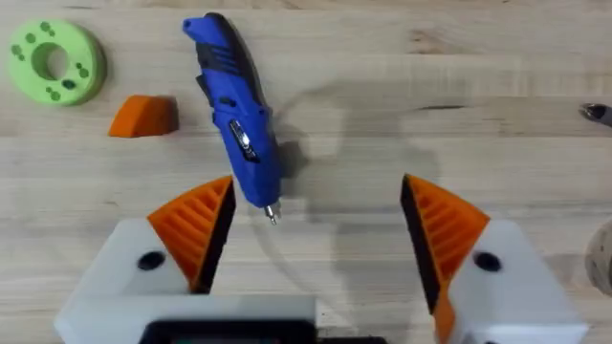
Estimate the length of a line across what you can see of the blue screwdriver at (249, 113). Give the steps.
True size ≈ 5.8 cm
Edges: (215, 126), (269, 107)
Size in pixels = √((269 − 215)² + (126 − 107)²) = 57 px
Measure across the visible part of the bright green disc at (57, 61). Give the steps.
True size ≈ 8.5 cm
Edges: (57, 19), (57, 104)
Size in pixels = 104 − 19 = 85 px
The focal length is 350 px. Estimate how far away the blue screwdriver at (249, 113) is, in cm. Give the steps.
Depth = focal length × true size ÷ size in pixels = 350 × 5.8 ÷ 57 = 35.6 cm
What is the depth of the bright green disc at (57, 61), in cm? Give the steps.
Depth = focal length × true size ÷ size in pixels = 350 × 8.5 ÷ 85 = 35.0 cm
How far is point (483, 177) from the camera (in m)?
0.41
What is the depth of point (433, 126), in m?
0.40
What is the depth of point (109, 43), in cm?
37.3
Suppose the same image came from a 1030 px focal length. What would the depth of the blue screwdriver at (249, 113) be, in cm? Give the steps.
Depth = focal length × true size ÷ size in pixels = 1030 × 5.8 ÷ 57 = 104.8 cm
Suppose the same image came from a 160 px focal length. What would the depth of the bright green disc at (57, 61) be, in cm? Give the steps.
Depth = focal length × true size ÷ size in pixels = 160 × 8.5 ÷ 85 = 16.0 cm
